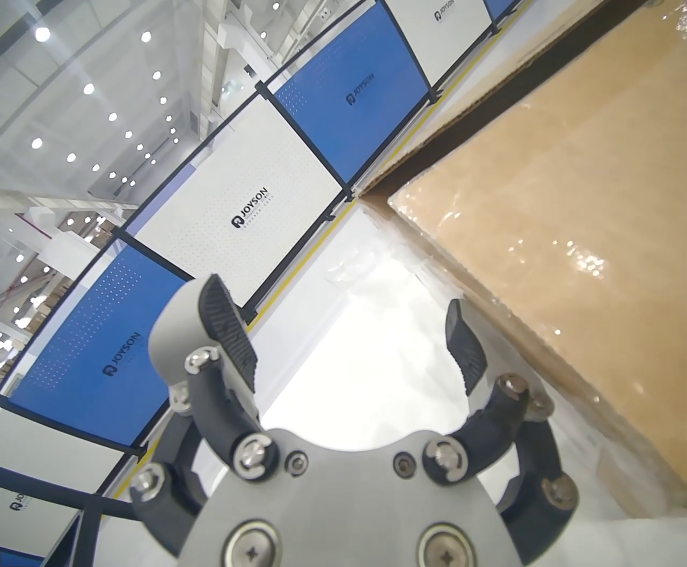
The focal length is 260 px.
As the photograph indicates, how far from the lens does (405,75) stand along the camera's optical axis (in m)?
2.450

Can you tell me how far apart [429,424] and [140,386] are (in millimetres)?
2565

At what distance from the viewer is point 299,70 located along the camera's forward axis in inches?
79.18

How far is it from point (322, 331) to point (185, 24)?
8.447 metres

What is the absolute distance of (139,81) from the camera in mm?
5288

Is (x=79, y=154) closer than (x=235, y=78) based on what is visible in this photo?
Yes

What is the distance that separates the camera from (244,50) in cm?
612.2

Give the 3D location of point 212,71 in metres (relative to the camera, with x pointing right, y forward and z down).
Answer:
(-3.532, 6.179, -5.411)

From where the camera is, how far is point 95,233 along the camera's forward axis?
478.3cm

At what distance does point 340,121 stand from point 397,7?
1241 millimetres

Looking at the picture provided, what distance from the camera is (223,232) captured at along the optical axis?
206.1 centimetres

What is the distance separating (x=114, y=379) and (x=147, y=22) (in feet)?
25.052

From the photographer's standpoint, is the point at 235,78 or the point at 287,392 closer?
the point at 287,392

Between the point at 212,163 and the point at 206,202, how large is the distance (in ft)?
0.960

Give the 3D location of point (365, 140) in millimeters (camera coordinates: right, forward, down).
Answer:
(146, 2446, -1383)

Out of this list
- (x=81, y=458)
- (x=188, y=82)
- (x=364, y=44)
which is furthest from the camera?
(x=188, y=82)

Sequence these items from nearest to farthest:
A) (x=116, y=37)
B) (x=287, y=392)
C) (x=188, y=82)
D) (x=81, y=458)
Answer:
(x=287, y=392) < (x=81, y=458) < (x=116, y=37) < (x=188, y=82)

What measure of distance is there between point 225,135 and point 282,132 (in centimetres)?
44.6

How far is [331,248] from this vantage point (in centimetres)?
209.7

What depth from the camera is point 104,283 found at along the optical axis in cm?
173.7

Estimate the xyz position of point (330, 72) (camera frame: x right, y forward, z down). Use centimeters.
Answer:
(-17.2, 212.5, -180.8)

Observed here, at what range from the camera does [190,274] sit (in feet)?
6.602
